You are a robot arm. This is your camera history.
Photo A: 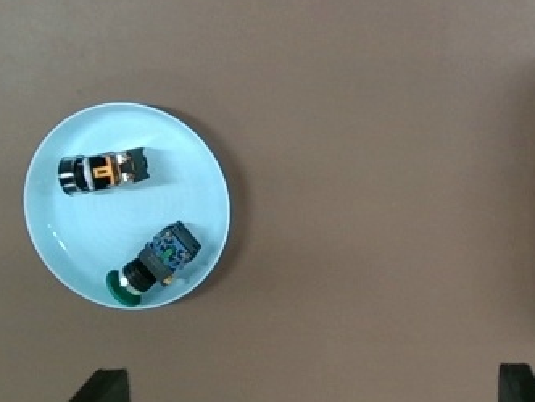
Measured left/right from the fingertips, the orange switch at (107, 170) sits 0.201 meters to the left.
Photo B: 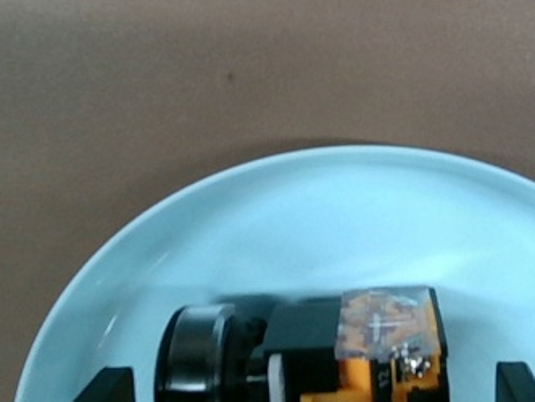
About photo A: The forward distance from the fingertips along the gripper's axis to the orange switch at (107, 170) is 0.362 meters.
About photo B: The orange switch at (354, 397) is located 0.030 meters from the end effector's fingertips.
